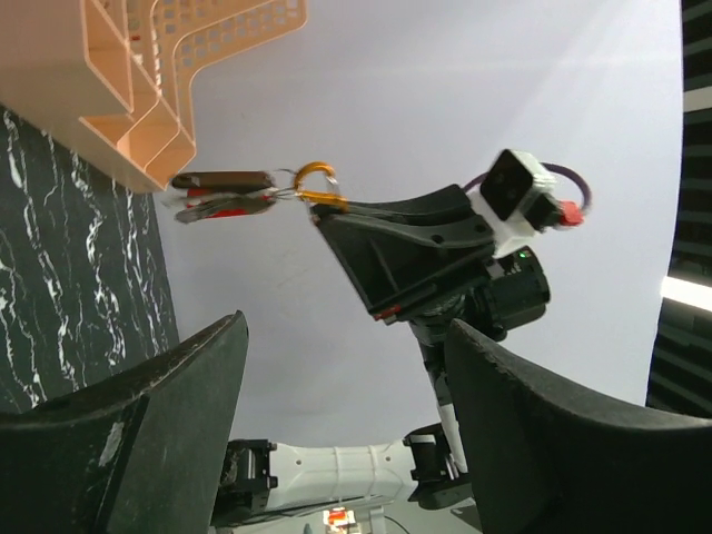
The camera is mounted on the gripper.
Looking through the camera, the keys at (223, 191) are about 0.214 m away.
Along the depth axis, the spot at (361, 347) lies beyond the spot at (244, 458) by 0.331 m.
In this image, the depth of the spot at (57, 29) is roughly 0.303 m.
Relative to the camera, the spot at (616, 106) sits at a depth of 0.784 m.
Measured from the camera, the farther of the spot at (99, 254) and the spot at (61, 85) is the spot at (99, 254).
